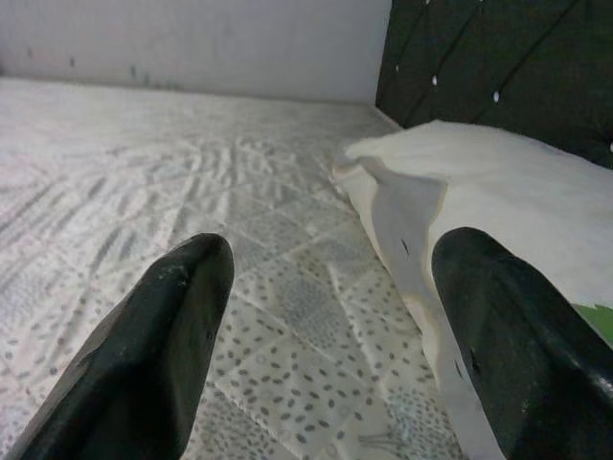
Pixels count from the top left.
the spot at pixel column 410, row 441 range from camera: 304 millimetres
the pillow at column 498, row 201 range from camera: 359 millimetres
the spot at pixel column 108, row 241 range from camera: 490 millimetres
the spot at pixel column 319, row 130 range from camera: 1030 millimetres
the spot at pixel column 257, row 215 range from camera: 597 millimetres
